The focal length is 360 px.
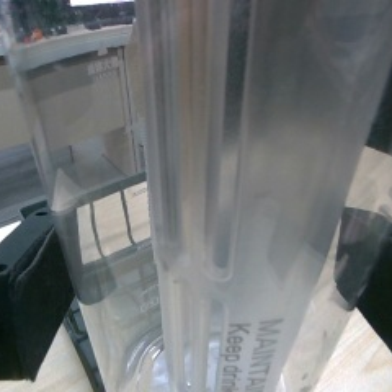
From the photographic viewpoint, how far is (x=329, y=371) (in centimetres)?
23.9

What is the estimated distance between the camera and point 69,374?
24.5cm

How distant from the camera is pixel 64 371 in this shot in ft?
0.81

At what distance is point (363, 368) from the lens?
242 mm

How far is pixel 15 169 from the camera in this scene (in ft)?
6.44

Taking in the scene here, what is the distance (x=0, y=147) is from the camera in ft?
4.59

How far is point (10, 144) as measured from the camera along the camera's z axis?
1.42 meters
